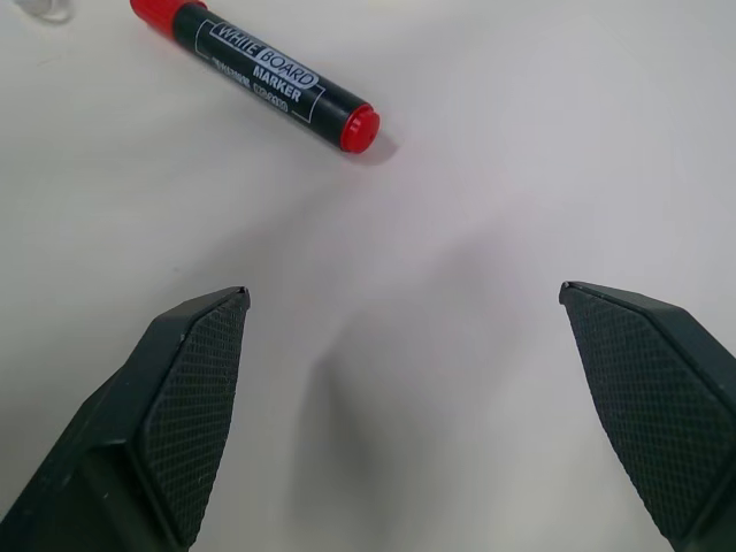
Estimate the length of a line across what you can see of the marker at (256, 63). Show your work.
Real size ~ 1.6 cm
Edge pixels: (242, 85), (268, 45)
Apparent size = sqrt((268 - 242)**2 + (85 - 45)**2) = 48 px
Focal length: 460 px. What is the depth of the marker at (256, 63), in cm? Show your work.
Depth = focal length * real size / apparent size = 460 * 1.6 / 48 = 15.3 cm
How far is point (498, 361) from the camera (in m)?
0.124
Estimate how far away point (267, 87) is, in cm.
15.4
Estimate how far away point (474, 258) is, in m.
0.139
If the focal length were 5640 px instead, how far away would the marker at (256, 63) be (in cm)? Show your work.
Depth = focal length * real size / apparent size = 5640 * 1.6 / 48 = 188.0 cm
